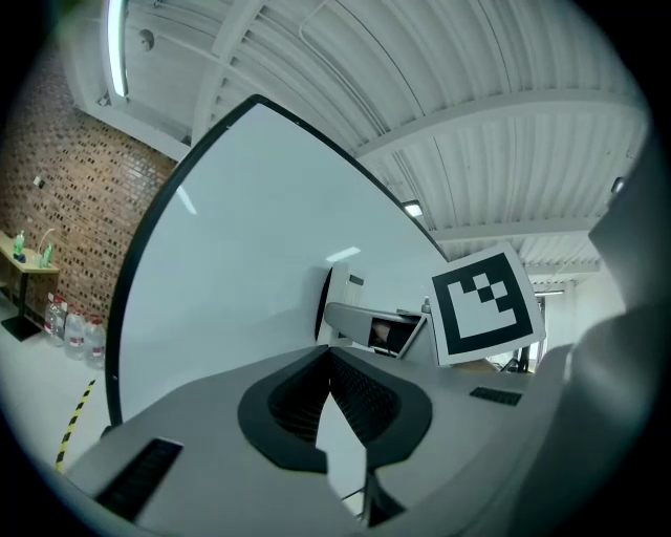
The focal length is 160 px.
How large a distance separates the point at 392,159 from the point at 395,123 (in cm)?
40.6

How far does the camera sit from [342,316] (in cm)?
17.3

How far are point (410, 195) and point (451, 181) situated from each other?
0.527 m

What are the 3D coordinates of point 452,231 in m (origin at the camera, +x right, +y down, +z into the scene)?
(1.891, -0.510, 2.123)

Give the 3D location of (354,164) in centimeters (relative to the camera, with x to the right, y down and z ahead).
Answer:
(5.9, -26.0, 37.2)

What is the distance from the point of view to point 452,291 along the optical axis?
8.9cm

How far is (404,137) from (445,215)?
4.731ft

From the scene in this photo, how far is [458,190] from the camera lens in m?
1.472

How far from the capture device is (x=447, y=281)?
94mm

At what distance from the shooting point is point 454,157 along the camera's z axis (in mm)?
1142

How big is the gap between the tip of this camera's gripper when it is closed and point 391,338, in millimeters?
48

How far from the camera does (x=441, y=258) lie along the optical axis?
64.5 cm

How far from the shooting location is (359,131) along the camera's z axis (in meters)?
1.223

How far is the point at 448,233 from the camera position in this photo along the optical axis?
216.5 centimetres

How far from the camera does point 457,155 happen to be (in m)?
1.107

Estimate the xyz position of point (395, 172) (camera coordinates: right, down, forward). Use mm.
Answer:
(711, -1019, 1563)

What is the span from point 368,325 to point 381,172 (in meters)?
1.924

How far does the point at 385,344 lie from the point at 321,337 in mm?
97

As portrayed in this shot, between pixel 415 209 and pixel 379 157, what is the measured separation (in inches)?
24.19
